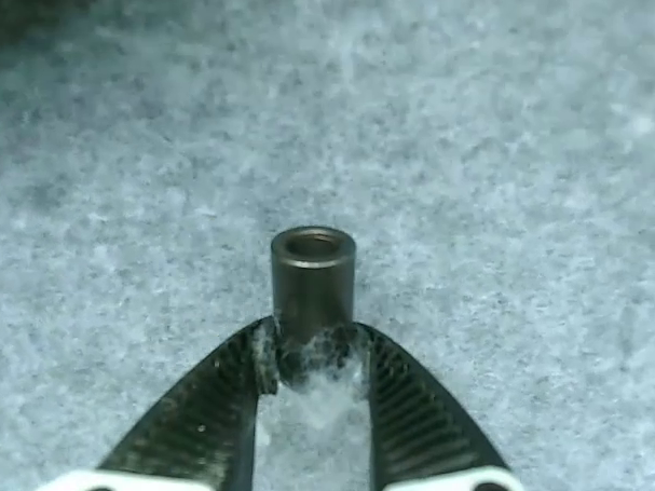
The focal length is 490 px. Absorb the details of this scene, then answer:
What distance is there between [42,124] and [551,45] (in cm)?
12.7

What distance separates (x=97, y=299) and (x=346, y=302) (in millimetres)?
79

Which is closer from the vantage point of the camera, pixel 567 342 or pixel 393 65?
pixel 393 65

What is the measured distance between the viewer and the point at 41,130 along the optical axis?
0.127m

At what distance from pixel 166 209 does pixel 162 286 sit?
0.023 m

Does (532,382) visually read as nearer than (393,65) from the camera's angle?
No

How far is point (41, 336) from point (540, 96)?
0.502 feet

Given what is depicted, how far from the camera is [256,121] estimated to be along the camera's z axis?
12.3cm

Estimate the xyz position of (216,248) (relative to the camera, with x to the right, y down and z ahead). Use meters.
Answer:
(-0.031, 0.001, 0.135)

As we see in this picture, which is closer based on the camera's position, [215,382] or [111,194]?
[215,382]

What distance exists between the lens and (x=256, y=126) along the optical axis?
0.124 meters

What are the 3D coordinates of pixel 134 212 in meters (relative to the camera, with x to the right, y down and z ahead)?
(-0.052, -0.009, 0.133)

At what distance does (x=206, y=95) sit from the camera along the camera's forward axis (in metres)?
0.122

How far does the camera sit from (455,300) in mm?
136

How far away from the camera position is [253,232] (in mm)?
133

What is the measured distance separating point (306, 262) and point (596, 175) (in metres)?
0.080

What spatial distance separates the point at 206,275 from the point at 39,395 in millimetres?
69

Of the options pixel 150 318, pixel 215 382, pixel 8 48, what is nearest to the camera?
pixel 215 382

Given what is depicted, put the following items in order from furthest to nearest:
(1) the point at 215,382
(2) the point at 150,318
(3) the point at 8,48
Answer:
1. (2) the point at 150,318
2. (3) the point at 8,48
3. (1) the point at 215,382

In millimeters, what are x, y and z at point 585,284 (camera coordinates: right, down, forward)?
(71, 11, 133)

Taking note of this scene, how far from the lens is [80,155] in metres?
0.129

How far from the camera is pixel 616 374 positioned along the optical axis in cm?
14.2

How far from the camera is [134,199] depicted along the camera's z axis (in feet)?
0.432
